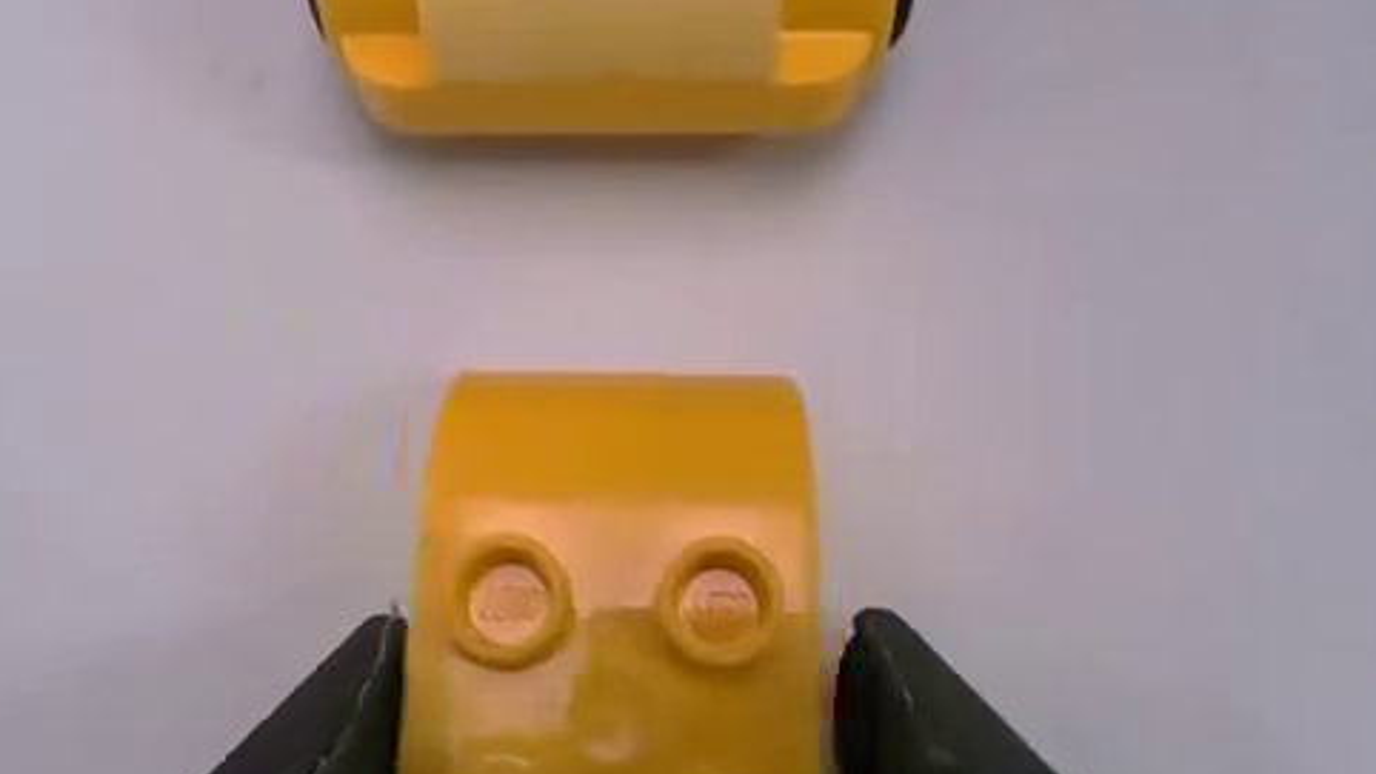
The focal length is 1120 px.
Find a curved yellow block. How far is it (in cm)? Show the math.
Position in the image: (620, 461)
Edges: (406, 659), (826, 659)
Apparent size = 826 - 406 = 420 px
Physical size: about 3.1 cm
Distance = focal length * physical size / apparent size = 1120 * 3.1 / 420 = 8.3 cm
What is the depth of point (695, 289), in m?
0.118
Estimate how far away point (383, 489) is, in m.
0.110
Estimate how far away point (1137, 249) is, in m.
0.118
